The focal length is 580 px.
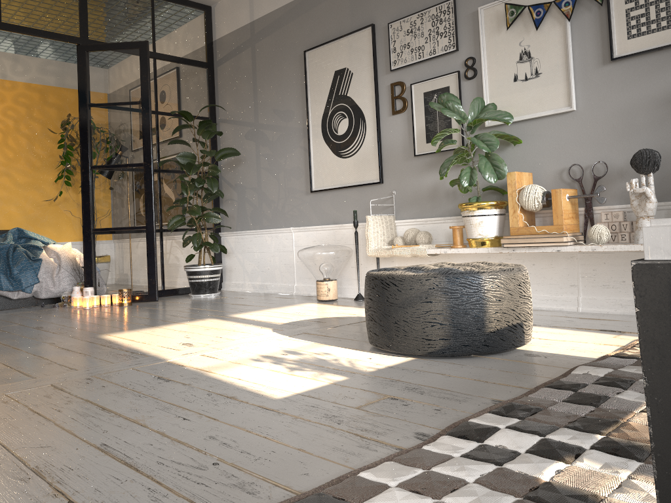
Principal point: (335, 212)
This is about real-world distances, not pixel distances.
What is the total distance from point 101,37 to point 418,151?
125 inches

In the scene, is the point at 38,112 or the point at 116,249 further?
the point at 38,112

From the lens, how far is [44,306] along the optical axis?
16.8 ft

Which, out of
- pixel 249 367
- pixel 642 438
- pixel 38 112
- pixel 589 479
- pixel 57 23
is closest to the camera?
pixel 589 479

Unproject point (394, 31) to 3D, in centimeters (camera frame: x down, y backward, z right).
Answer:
(-134, -432, 44)

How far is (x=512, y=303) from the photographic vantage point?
7.57ft

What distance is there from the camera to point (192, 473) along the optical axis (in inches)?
50.3

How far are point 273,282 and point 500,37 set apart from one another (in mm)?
2961

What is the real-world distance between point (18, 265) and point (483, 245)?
3996mm

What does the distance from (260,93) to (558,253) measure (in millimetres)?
3238

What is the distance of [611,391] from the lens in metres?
1.65

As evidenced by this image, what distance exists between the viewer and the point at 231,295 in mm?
5352

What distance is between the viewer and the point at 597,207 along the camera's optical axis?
3.26 meters

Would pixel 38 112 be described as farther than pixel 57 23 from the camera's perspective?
Yes

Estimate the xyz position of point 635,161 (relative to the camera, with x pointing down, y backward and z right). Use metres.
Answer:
(-0.26, -2.94, 1.52)

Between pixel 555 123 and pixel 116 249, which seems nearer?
pixel 555 123

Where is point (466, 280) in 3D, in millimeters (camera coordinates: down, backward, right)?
(268, -2259, 512)

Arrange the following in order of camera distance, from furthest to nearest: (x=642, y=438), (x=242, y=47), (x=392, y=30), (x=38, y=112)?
1. (x=38, y=112)
2. (x=242, y=47)
3. (x=392, y=30)
4. (x=642, y=438)

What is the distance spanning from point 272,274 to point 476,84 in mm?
2618

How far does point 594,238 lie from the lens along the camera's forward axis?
9.98ft

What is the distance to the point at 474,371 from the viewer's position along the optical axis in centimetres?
206

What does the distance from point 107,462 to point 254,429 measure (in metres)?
0.37

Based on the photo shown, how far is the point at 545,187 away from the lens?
350 centimetres
